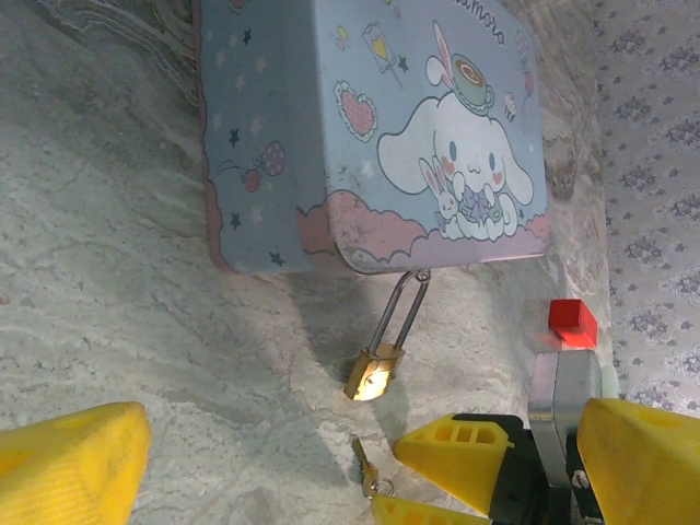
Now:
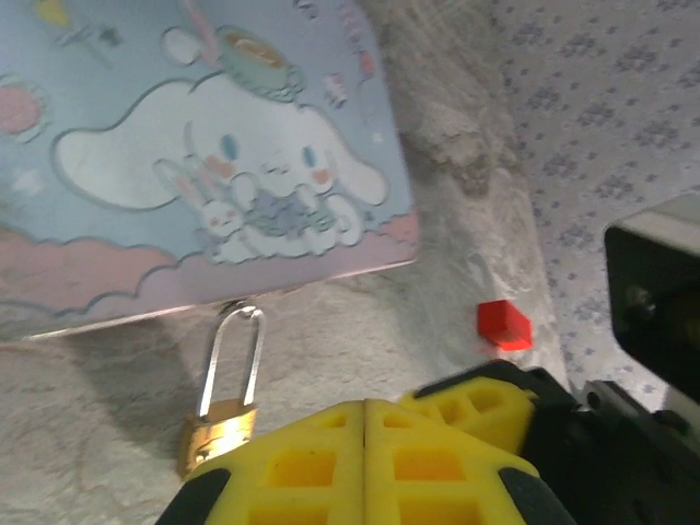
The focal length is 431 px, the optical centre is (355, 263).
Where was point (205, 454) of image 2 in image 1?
[370, 381]
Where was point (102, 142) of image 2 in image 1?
[397, 143]
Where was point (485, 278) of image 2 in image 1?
[559, 277]
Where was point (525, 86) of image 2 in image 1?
[616, 95]
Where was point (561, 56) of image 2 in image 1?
[660, 68]
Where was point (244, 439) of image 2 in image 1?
[391, 377]
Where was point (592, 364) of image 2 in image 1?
[638, 374]
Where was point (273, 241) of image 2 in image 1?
[471, 226]
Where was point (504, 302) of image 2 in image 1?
[579, 301]
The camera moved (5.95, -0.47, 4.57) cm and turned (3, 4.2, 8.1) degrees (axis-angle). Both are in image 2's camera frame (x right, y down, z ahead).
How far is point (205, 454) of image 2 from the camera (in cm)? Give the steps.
Same point in image 1: (370, 381)
Lens distortion: small
Without the rotation = (370, 381) rotated by (-3, -4.2, -8.1) degrees = (357, 404)
Disparity in x = 357 - 205 = 152 px
Pixels from centre = 357 - 355 = 2 px
Depth = (focal length * move right - pixels from centre * move ahead) / disparity = (431 * 5.95 - 2 * 4.57) / 152 = (2564.45 - 9.14) / 152 = 2555.31 / 152 = 16.8 cm
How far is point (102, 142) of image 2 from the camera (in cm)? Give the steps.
Same point in image 1: (397, 143)
Lens distortion: small
Without the rotation = (397, 143) rotated by (-3, -4.2, -8.1) degrees = (350, 165)
Disparity in x = 350 - 102 = 248 px
Pixels from centre = 350 - 355 = -5 px
Depth = (focal length * move right - pixels from centre * move ahead) / disparity = (431 * 5.95 - (-5) * 4.57) / 248 = (2564.45 - (-22.85)) / 248 = 2587.3 / 248 = 10.4 cm
